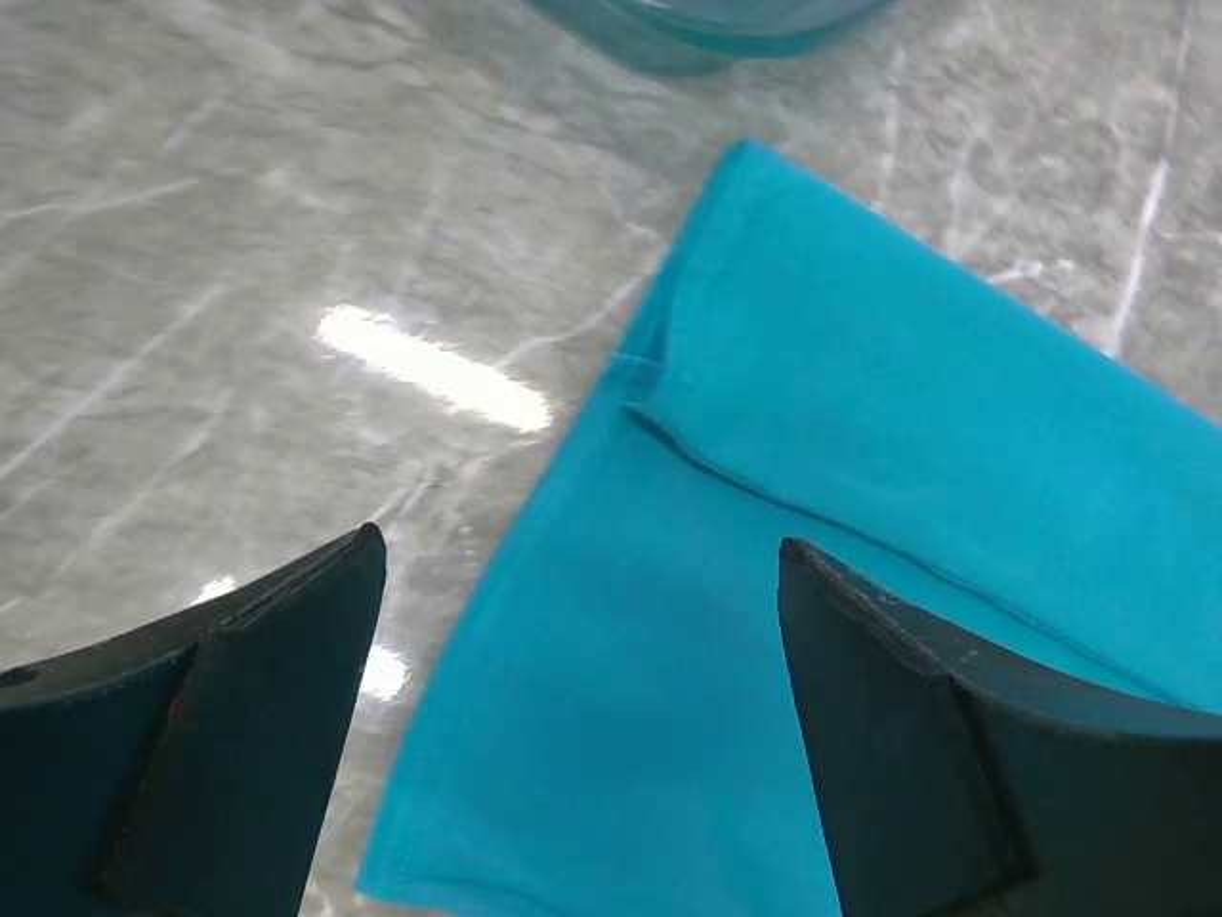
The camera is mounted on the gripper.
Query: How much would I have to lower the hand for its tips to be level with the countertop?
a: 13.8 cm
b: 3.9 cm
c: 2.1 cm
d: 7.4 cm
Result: a
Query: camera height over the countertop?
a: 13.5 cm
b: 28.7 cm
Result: b
